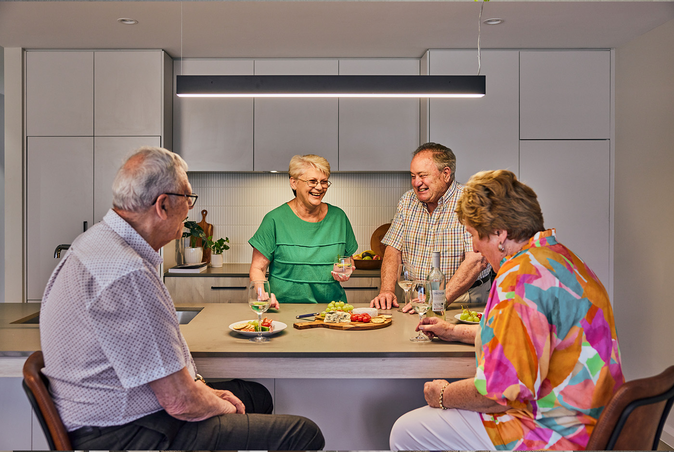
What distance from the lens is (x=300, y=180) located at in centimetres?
263

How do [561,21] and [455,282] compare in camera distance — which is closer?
[455,282]

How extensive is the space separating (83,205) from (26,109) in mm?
828

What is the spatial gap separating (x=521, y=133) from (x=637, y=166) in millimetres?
809

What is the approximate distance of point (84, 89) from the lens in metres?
3.77

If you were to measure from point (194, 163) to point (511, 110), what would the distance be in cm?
248

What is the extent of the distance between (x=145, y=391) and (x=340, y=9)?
7.82ft

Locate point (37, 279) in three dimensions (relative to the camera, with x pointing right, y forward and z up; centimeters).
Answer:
(-227, 382, -41)

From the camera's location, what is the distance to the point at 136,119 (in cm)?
378

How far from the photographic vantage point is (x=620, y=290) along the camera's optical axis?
3744 millimetres

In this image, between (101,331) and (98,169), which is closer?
(101,331)

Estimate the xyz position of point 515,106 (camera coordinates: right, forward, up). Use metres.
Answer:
(1.34, 3.77, 0.90)

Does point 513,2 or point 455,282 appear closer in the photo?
point 455,282

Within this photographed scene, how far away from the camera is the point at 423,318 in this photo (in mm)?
1860

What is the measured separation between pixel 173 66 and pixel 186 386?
129 inches

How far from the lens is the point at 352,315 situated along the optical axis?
6.87 feet

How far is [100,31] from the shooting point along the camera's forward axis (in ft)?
11.0

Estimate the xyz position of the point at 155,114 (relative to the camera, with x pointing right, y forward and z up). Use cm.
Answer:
(-136, 377, 83)

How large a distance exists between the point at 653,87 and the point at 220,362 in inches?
128

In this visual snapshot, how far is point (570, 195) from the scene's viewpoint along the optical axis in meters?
3.82

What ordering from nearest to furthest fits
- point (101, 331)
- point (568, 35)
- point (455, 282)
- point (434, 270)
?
point (101, 331) → point (434, 270) → point (455, 282) → point (568, 35)

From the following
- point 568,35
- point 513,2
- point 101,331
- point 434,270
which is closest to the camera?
point 101,331

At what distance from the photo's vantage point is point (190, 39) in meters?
3.50
